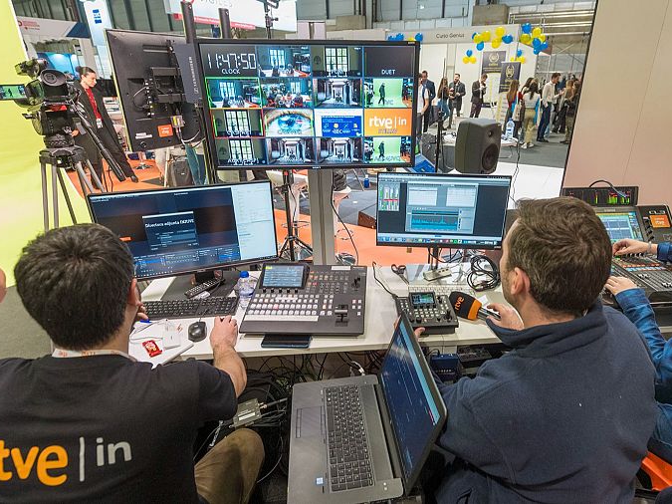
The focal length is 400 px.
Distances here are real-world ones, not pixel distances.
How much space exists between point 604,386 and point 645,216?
1734mm

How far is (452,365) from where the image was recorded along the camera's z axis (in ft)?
5.62

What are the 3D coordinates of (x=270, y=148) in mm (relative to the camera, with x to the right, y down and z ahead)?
(-297, -482, 1899)

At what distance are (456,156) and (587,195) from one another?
74 centimetres

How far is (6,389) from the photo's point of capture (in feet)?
2.95

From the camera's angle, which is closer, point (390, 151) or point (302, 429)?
point (302, 429)

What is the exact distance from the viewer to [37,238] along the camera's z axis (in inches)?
39.3

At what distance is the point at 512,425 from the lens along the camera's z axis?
81cm

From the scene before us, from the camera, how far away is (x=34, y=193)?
4.75 metres

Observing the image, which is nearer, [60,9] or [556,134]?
[556,134]

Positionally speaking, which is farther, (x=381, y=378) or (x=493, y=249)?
(x=493, y=249)

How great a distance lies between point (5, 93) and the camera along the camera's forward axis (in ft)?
7.79

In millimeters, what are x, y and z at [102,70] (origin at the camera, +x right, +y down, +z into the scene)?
(-5674, -4466, 10415)

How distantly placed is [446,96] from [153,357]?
8796 millimetres

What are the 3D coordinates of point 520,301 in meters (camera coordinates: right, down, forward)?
(0.47, 0.13, 0.97)

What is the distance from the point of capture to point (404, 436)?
1.21 metres

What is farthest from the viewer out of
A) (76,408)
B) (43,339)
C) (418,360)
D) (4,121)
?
(4,121)

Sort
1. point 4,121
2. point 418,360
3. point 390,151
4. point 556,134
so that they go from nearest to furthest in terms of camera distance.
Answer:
1. point 418,360
2. point 390,151
3. point 4,121
4. point 556,134

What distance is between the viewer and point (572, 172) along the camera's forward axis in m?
3.58

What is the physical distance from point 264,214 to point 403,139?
75 cm

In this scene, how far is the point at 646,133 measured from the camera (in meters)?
3.08

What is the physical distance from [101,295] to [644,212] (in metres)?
2.51

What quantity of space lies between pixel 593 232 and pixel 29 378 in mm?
1280
